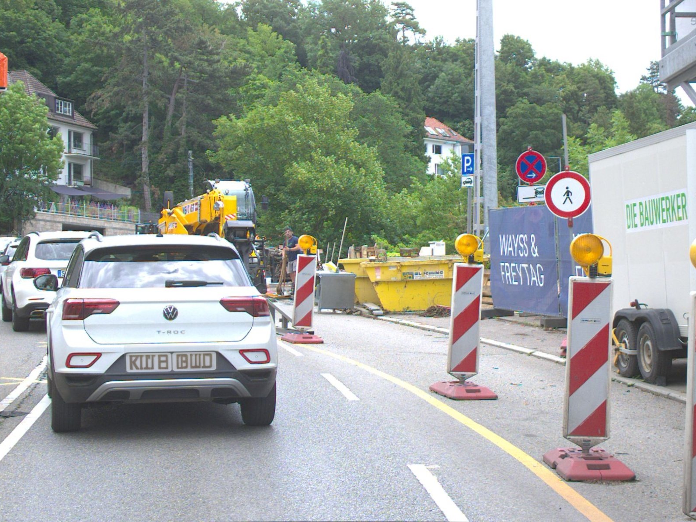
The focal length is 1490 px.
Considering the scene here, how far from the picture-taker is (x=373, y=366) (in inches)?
696

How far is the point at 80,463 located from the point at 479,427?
349cm

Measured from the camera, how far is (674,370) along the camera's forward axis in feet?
48.4

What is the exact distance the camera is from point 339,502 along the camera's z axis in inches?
344

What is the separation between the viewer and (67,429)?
36.7ft

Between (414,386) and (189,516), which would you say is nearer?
(189,516)

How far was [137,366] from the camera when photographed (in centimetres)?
1073

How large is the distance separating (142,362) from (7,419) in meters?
2.57

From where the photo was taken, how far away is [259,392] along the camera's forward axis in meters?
11.0

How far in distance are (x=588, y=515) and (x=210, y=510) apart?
7.00 ft

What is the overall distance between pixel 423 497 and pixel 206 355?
246 centimetres

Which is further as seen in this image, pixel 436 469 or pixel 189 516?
pixel 436 469

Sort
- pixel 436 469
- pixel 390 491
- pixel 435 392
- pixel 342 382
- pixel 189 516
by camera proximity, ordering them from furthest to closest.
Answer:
pixel 342 382
pixel 435 392
pixel 436 469
pixel 390 491
pixel 189 516

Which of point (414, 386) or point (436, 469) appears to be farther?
point (414, 386)

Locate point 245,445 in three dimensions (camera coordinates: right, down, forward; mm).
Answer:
(-764, 1367, 11097)

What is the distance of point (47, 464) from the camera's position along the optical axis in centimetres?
1021

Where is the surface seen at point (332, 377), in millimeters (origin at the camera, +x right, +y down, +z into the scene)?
(-163, 1255, 16165)

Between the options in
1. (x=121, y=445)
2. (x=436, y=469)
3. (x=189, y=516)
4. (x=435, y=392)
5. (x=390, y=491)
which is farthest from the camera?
(x=435, y=392)

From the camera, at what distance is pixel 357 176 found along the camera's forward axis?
71.0 metres

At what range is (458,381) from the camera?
51.8 ft

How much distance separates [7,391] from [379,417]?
447 centimetres

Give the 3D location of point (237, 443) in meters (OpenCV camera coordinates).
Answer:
(-0.84, 1.37, 11.25)

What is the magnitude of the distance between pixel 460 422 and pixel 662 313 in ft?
11.9
